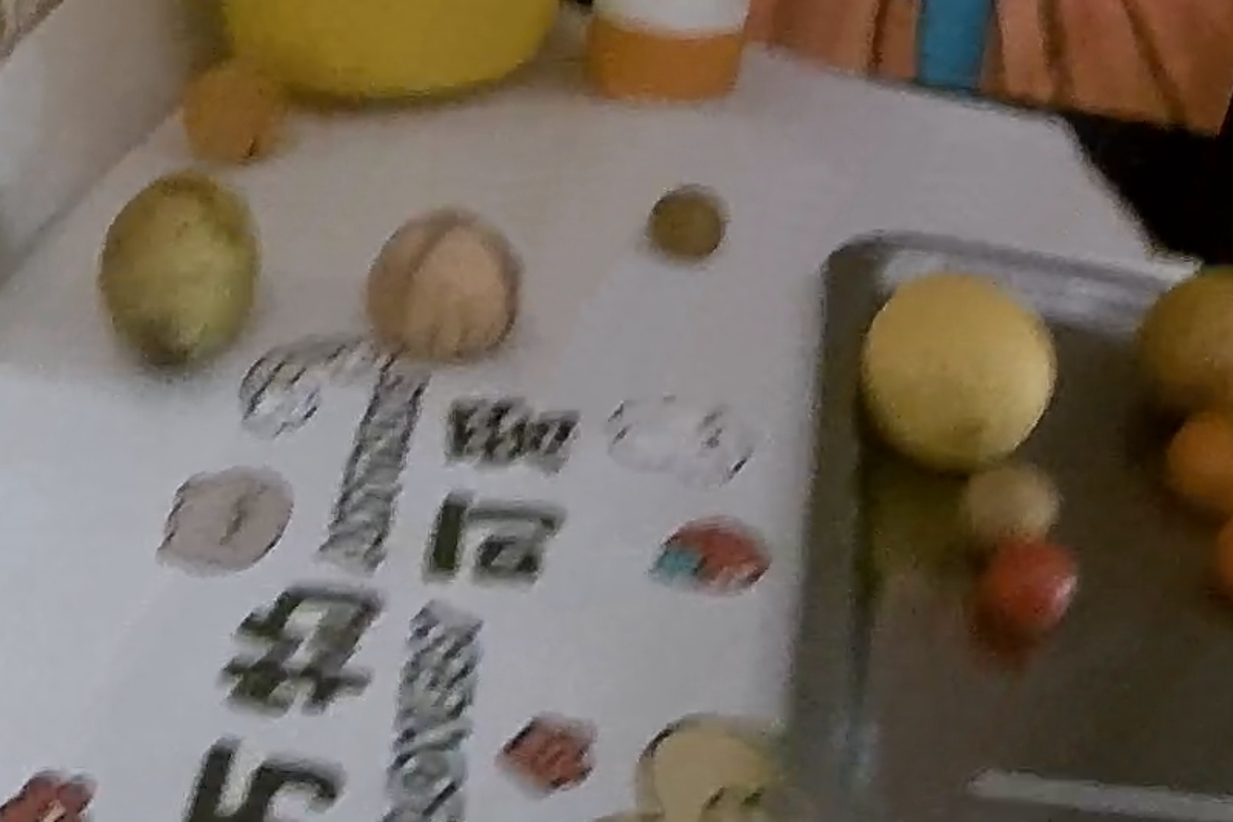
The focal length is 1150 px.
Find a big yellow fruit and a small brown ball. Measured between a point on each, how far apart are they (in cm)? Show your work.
Big yellow fruit: pixel (955, 374), depth ≈ 31.1 cm
Small brown ball: pixel (442, 285), depth ≈ 32.9 cm
Gap across the image ≈ 15.0 cm
Depth gap = 32.9 − 31.1 = 1.8 cm
Straight-line distance = √(gap across the image² + depth gap²) = √(15.0² + 1.8²) = 15.1 cm
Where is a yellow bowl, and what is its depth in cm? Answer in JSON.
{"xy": [348, 6], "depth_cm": 44.8}
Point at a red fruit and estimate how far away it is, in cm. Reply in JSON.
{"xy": [1032, 576], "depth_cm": 27.9}
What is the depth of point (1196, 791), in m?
0.25
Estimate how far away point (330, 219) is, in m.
0.42
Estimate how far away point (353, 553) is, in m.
0.28
